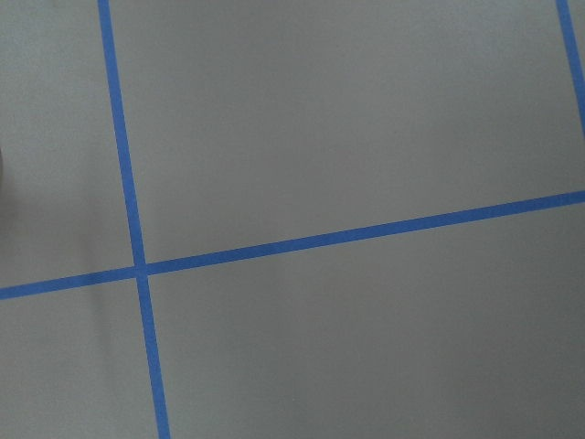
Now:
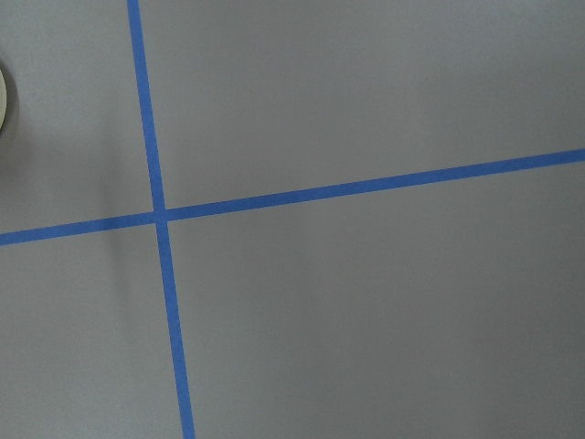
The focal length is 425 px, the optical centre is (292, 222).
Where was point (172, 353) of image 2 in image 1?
[154, 405]
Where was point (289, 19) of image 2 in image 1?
[262, 77]
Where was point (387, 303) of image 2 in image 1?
[363, 351]
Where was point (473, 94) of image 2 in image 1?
[441, 146]
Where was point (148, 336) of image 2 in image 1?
[130, 388]
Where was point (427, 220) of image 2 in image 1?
[400, 270]
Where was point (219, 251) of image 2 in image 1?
[199, 303]
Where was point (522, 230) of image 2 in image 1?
[493, 277]
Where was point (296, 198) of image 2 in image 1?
[272, 250]
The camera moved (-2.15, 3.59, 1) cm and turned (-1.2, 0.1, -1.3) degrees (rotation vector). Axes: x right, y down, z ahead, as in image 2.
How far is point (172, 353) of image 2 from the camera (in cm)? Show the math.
In image 1: (154, 405)
Lens distortion: small
Corrected for the turn = (154, 405) rotated by (1.2, -0.1, 1.3) degrees = (150, 391)
Parallax in y = 391 − 353 = 38 px
Pixels from centre = 391 − 222 = 169 px
Depth = (focal length × move down − pixels from centre × move ahead) / parallax = (425 × 3.59 − 169 × 1) / 38 = (1525.75 − 169) / 38 = 1356.75 / 38 = 35.7 cm
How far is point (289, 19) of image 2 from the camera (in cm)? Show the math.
In image 1: (262, 77)
Lens distortion: small
Corrected for the turn = (262, 77) rotated by (1.2, -0.1, 1.3) degrees = (264, 66)
Parallax in y = 66 − 19 = 47 px
Pixels from centre = 66 − 222 = -156 px
Depth = (focal length × move down − pixels from centre × move ahead) / parallax = (425 × 3.59 − (-156) × 1) / 47 = (1525.75 − (-156)) / 47 = 1681.75 / 47 = 35.8 cm
